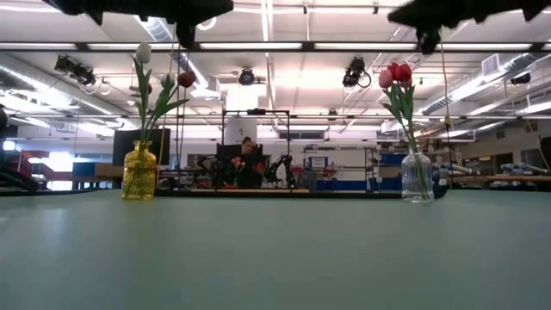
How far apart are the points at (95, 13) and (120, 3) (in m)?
0.040
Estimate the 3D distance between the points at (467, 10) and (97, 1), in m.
0.549
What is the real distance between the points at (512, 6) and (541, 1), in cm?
3.1
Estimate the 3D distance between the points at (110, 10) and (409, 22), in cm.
46.8
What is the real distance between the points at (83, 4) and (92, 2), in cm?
1.2
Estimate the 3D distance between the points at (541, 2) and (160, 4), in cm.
55.2
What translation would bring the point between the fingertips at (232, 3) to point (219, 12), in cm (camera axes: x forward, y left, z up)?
0.2, 2.0, -1.3
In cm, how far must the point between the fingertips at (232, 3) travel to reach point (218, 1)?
2.4
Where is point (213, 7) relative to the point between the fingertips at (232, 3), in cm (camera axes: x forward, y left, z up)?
-1.4, 2.6, -1.3
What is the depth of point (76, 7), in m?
0.437
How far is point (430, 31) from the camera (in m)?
0.448
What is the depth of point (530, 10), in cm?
41.9
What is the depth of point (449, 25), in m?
0.445
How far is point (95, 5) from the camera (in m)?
0.422
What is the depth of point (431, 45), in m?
0.481
